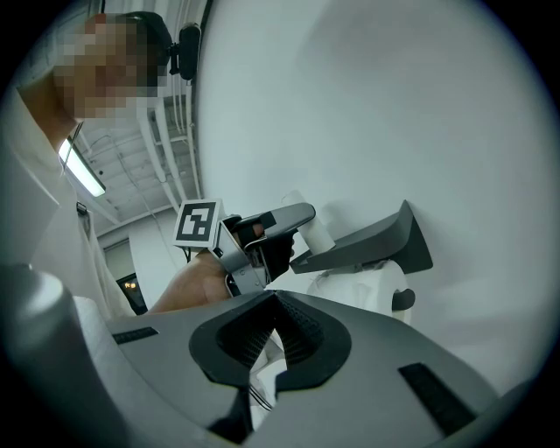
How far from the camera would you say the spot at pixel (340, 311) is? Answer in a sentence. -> From where the picture was taken, the spot at pixel (340, 311) is about 0.067 m away.
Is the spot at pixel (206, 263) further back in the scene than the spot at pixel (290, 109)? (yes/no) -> No.
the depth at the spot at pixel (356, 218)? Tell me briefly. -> The spot at pixel (356, 218) sits 0.187 m from the camera.
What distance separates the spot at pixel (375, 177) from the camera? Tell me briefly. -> The spot at pixel (375, 177) sits 0.145 m from the camera.
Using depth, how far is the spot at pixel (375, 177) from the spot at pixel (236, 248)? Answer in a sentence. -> Measured in 3D, the distance from the spot at pixel (375, 177) to the spot at pixel (236, 248) is 0.191 m.
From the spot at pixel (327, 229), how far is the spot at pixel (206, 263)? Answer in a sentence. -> The spot at pixel (327, 229) and the spot at pixel (206, 263) sit about 0.208 m from each other.
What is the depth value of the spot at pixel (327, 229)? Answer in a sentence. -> The camera sees the spot at pixel (327, 229) at a depth of 0.240 m.
